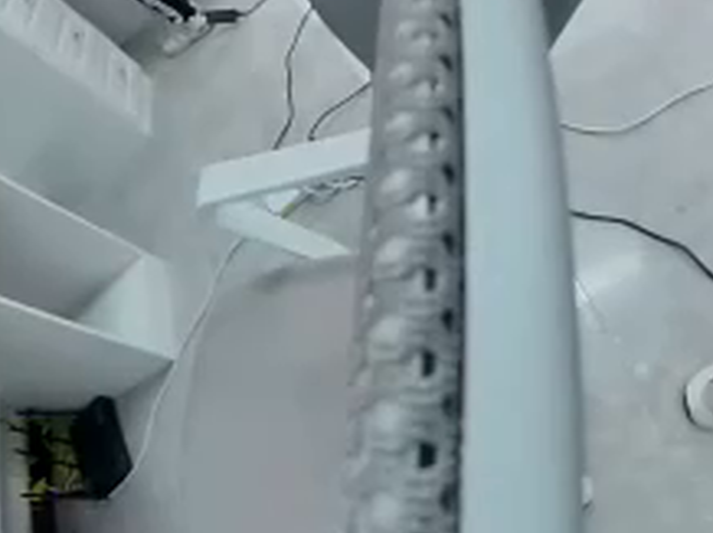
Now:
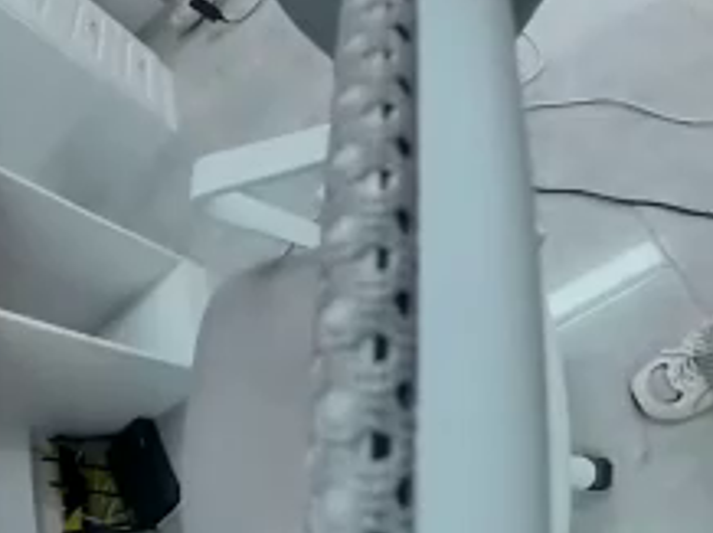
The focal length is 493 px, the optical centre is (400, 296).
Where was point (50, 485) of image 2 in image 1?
[15, 453]
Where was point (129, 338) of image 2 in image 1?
[95, 322]
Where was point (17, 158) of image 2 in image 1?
[0, 156]
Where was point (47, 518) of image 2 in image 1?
[10, 483]
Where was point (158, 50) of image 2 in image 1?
[140, 60]
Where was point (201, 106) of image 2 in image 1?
[176, 114]
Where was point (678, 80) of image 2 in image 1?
[590, 93]
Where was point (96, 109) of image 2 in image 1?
[76, 115]
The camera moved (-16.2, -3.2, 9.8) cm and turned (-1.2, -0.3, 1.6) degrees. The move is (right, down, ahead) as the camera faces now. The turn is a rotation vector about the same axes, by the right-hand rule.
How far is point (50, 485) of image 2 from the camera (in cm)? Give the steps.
Same point in image 1: (15, 453)
Lens distortion: too large to triangulate
Depth: about 112.4 cm
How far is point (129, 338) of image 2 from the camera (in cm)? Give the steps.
Same point in image 1: (95, 322)
Lens distortion: too large to triangulate
Depth: about 123.0 cm
